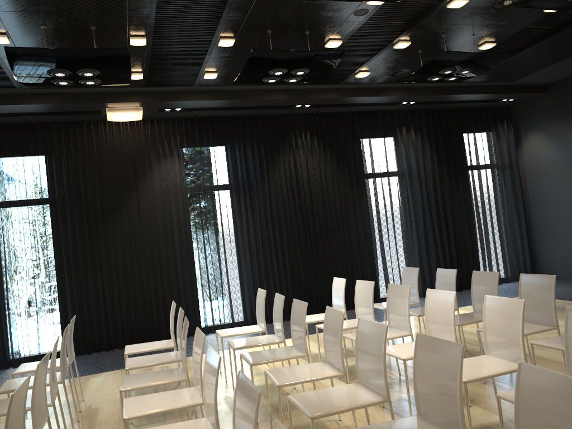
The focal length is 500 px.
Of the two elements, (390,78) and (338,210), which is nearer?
(390,78)

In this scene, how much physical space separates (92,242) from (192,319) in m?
1.90

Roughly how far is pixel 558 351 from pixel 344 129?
16.6 feet

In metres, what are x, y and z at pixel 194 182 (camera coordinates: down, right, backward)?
(-0.51, -1.45, -7.87)

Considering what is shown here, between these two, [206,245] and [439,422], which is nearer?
[439,422]

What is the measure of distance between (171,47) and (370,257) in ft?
16.4

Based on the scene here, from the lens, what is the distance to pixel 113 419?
4.36 m

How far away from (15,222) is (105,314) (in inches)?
71.8

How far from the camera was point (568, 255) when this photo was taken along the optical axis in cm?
914

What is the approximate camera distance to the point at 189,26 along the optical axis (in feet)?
16.8

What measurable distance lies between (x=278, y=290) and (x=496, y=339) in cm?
500

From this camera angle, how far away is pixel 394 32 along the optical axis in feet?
19.4

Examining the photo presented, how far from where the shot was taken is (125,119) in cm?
739

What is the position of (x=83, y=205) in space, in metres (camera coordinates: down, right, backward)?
(-0.13, -2.98, -7.30)

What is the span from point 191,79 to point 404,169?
13.9 feet

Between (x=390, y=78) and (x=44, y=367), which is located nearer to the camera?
(x=44, y=367)

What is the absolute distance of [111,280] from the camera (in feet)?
24.0

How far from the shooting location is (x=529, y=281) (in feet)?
14.1

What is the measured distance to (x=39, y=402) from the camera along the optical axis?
301 cm

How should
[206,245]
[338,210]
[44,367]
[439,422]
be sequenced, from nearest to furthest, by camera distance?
[439,422] < [44,367] < [206,245] < [338,210]

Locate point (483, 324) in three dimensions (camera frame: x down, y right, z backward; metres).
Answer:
(0.77, 1.38, -3.46)

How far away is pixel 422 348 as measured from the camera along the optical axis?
251cm

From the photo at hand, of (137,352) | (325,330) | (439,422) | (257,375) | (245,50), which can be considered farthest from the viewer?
(245,50)
